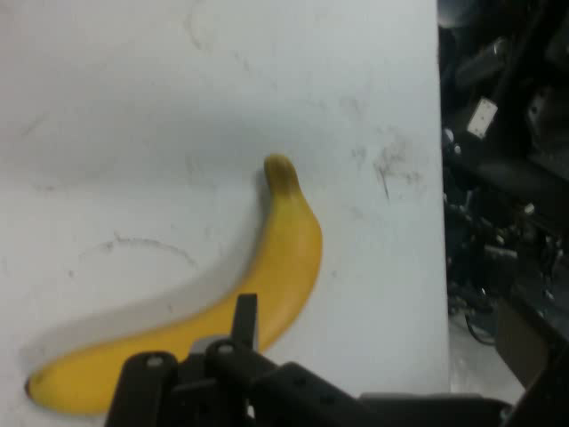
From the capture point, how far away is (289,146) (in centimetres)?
33.7

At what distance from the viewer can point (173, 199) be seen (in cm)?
32.7

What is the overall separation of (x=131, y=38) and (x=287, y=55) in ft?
0.309

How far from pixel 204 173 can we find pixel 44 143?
0.306 feet

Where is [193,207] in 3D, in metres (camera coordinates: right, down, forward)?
(-0.056, -0.003, 0.328)

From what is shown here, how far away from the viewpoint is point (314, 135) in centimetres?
33.9

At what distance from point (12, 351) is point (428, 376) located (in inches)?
10.02

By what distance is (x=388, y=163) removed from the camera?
34.5 centimetres

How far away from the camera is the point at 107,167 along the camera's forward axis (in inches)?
12.66

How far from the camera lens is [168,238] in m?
0.326

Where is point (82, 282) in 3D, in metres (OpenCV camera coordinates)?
(-0.119, 0.041, 0.318)

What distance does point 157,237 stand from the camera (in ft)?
1.068

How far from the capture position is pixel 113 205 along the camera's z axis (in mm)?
322

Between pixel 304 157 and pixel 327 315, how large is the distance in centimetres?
10.1
